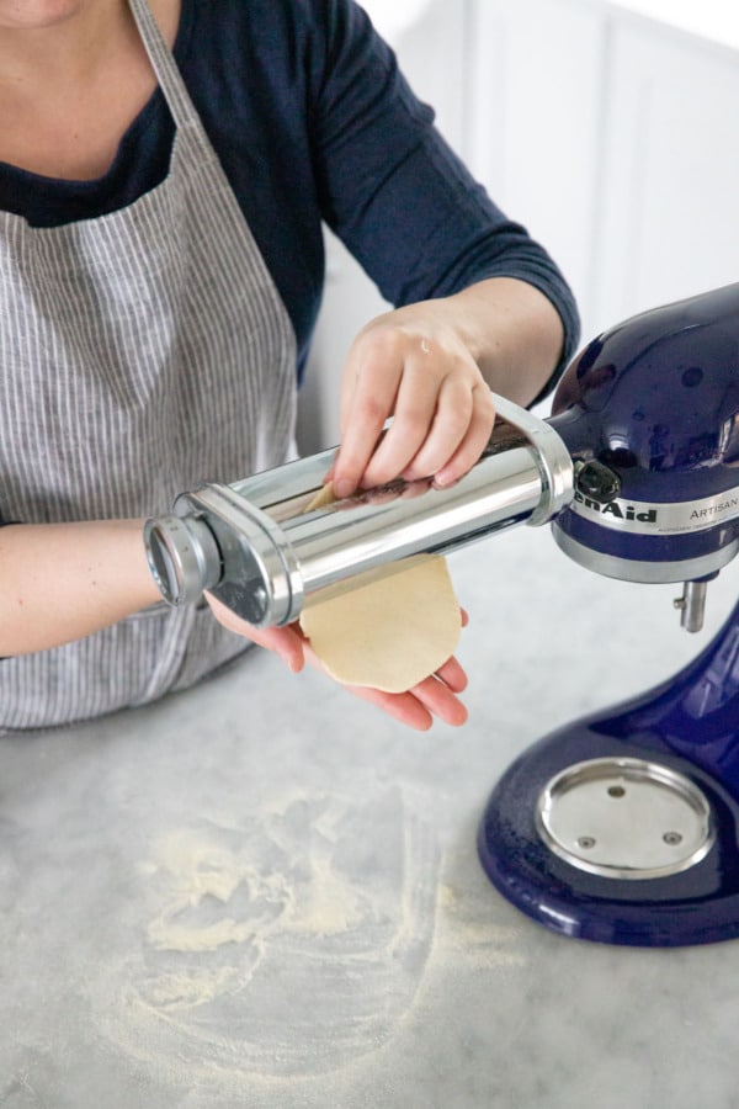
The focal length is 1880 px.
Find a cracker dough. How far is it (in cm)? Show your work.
Position in the image: (387, 626)
Edge pixels: (317, 653), (456, 599)
Size in the image = sqrt((456 - 317)^2 + (653 - 599)^2) = 149 px
Physical size: about 8.8 cm
Distance = focal length * physical size / size in the image = 1880 * 8.8 / 149 = 111.0 cm
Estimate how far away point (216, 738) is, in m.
1.42
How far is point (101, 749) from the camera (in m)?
1.41
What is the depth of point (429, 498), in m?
1.00
